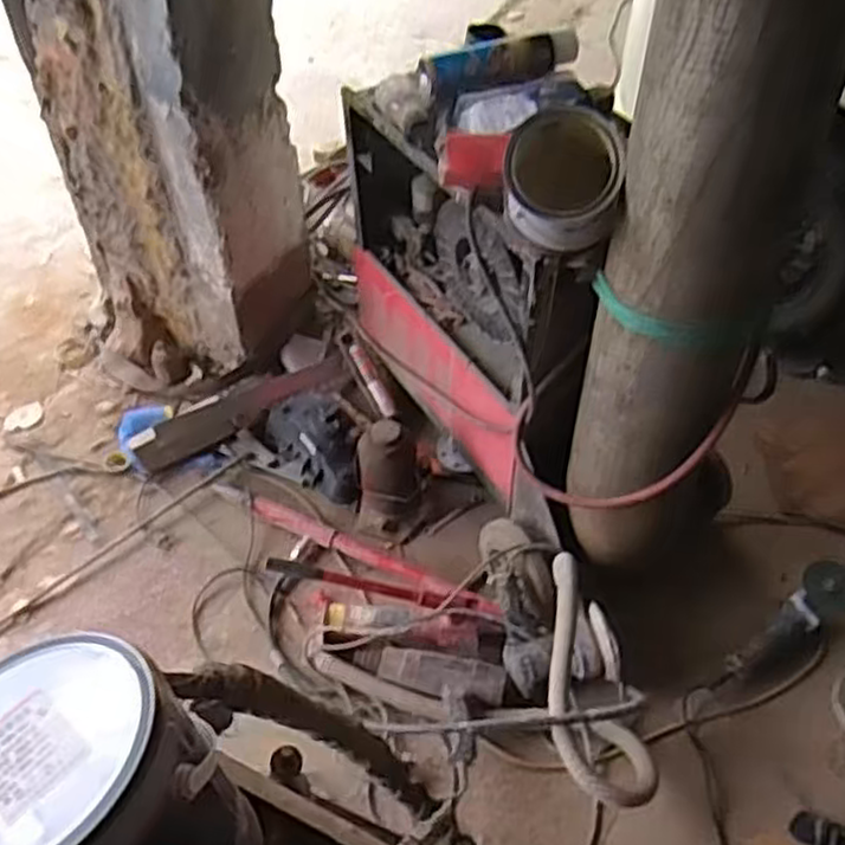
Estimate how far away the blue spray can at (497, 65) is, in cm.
147.2
